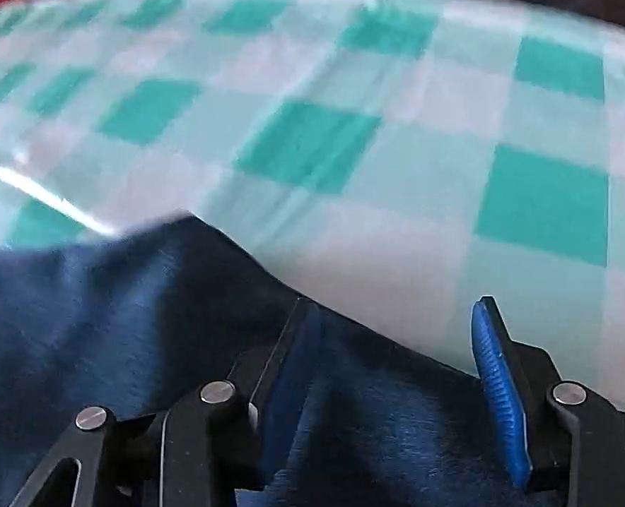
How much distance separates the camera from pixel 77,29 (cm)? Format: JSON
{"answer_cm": 35.7}
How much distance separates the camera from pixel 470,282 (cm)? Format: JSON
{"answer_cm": 15.5}
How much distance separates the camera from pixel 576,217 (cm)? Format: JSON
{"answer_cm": 16.0}
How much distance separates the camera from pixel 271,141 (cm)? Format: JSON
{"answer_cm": 21.2}
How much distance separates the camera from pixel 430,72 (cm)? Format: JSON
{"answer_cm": 22.5}
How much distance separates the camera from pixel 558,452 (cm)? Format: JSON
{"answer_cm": 6.1}
